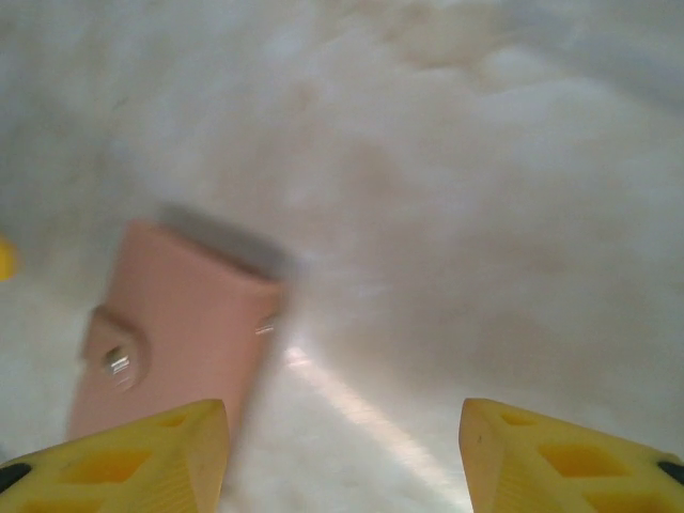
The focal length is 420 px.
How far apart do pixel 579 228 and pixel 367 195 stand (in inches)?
2.71

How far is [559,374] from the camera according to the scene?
0.412 ft

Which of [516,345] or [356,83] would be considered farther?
[356,83]

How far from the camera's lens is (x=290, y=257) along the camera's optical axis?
0.531 ft

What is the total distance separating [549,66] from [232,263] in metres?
0.13

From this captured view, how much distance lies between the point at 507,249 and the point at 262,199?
0.09 metres

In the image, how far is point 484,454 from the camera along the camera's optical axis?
8.0 centimetres

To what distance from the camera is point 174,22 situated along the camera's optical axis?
188 millimetres

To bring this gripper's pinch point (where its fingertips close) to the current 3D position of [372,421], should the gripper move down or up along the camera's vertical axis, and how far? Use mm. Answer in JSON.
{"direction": "down", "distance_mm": 21}

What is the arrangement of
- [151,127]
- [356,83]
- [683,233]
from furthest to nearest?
[151,127] → [356,83] → [683,233]

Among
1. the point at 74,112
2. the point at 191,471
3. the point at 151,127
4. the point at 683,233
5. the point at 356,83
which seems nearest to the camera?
the point at 191,471

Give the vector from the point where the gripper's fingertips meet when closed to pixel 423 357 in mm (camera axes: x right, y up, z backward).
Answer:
(27, 3, -48)

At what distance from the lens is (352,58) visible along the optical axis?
6.09 inches

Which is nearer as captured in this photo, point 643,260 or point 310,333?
point 643,260

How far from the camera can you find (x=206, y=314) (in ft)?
0.50

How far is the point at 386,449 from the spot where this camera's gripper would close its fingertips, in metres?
0.06

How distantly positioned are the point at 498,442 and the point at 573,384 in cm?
6.6

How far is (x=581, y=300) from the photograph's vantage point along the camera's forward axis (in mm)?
124

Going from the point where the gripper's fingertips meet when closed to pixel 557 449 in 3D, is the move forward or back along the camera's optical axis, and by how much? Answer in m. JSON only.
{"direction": "back", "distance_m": 0.022}

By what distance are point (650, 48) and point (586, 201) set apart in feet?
0.15

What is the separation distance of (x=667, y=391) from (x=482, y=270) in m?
0.06

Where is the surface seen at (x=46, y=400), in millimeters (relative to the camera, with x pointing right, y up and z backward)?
(-150, -71, -211)

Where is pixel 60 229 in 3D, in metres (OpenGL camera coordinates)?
(-0.143, 0.016, -0.212)

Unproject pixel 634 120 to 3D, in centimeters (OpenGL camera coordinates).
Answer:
(8.5, 4.1, -12.0)

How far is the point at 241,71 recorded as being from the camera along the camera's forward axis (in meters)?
0.17

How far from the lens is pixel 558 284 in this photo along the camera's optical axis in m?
0.13

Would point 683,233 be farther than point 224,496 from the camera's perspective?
No
